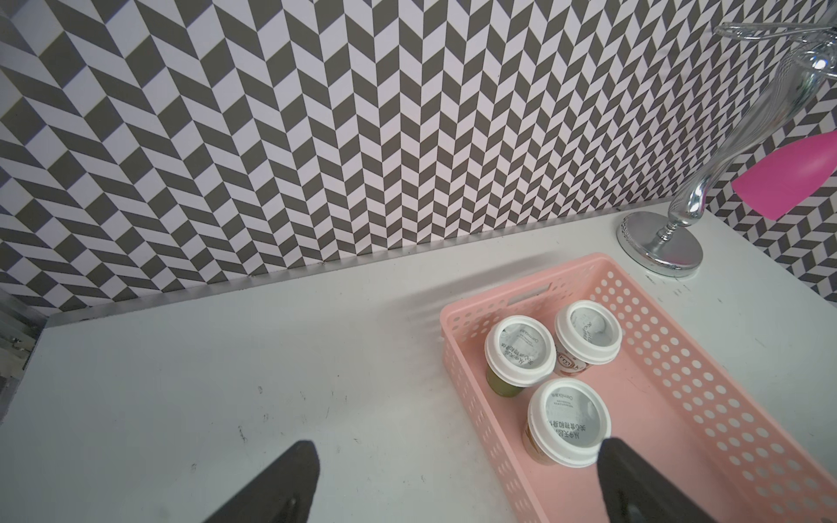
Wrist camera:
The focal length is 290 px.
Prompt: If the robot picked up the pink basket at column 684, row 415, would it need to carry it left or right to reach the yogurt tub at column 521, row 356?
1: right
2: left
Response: 2

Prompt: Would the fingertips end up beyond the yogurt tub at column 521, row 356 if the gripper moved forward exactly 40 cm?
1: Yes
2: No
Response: 1

